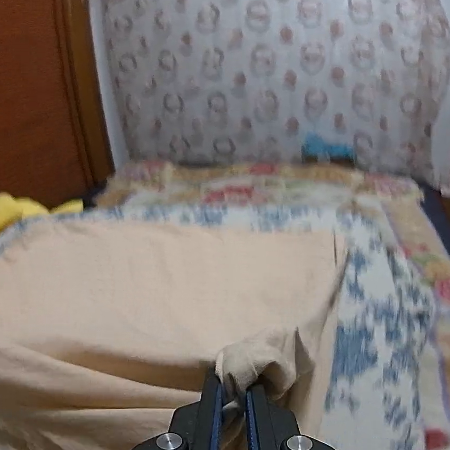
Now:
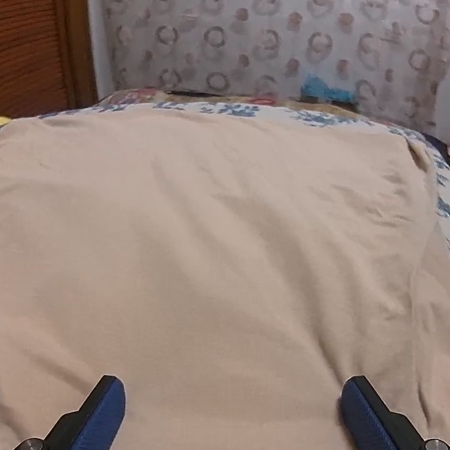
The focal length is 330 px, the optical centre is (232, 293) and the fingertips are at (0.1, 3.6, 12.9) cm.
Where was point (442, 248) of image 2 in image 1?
[332, 332]
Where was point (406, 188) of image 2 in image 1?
[315, 286]
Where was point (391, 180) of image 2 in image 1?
[307, 279]
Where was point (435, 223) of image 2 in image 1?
[334, 313]
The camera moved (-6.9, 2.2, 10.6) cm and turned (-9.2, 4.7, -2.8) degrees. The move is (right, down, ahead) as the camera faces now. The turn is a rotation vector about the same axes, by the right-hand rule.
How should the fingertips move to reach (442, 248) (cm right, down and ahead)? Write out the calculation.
In image 1: (332, 332)
Lens distortion: too large to triangulate
Depth ~ 15.2 cm
Right of the camera ~ 11.5 cm
Down from the camera ~ -2.5 cm
From the fingertips = (right, down, depth) - fingertips = (11.5, -2.5, 15.2) - (0.1, 3.6, 12.9) = (11.4, -6.1, 2.3) cm
Between the fingers? no
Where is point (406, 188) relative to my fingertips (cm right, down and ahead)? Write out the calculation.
In image 1: (315, 286)
Lens distortion: too large to triangulate
Depth ~ 19.4 cm
Right of the camera ~ 11.9 cm
Down from the camera ~ -7.2 cm
From the fingertips = (right, down, depth) - fingertips = (11.9, -7.2, 19.4) - (0.1, 3.6, 12.9) = (11.8, -10.8, 6.5) cm
Between the fingers? no
